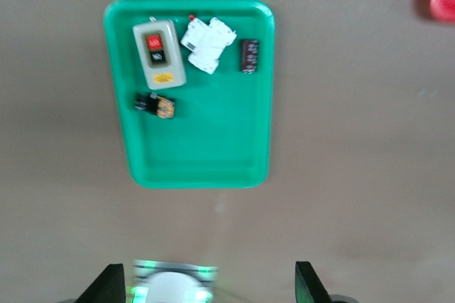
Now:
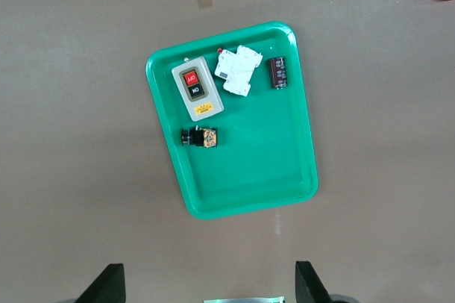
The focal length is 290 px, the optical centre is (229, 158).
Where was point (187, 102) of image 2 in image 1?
[146, 68]
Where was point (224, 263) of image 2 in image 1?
[162, 229]
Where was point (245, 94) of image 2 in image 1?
[211, 72]
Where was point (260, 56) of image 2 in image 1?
[234, 34]
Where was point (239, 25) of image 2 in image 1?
out of view
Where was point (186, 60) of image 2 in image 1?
[151, 19]
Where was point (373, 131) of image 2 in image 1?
[329, 134]
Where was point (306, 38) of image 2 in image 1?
[286, 25]
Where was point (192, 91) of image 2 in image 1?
[153, 57]
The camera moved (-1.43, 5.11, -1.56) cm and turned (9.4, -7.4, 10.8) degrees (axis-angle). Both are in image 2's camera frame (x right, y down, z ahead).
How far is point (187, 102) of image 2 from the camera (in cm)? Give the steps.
Same point in image 1: (146, 68)
Lens distortion: small
Without the rotation = (146, 68) rotated by (-9.4, 7.4, -10.8) degrees = (177, 132)
Disparity in y = 132 - 102 = 30 px
Pixels from centre = 132 - 158 = -26 px
Depth = (focal length × move down - pixels from centre × move ahead) / disparity = (290 × 5.11 - (-26) × (-1.56)) / 30 = (1481.9 - 40.56) / 30 = 1441.34 / 30 = 48.0 cm
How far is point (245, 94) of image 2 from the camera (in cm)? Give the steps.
Same point in image 1: (211, 72)
Lens distortion: small
Without the rotation = (211, 72) rotated by (-9.4, 7.4, -10.8) degrees = (237, 123)
Disparity in y = 123 - 94 = 29 px
Pixels from centre = 123 - 158 = -35 px
Depth = (focal length × move down - pixels from centre × move ahead) / disparity = (290 × 5.11 - (-35) × (-1.56)) / 29 = (1481.9 - 54.6) / 29 = 1427.3 / 29 = 49.2 cm
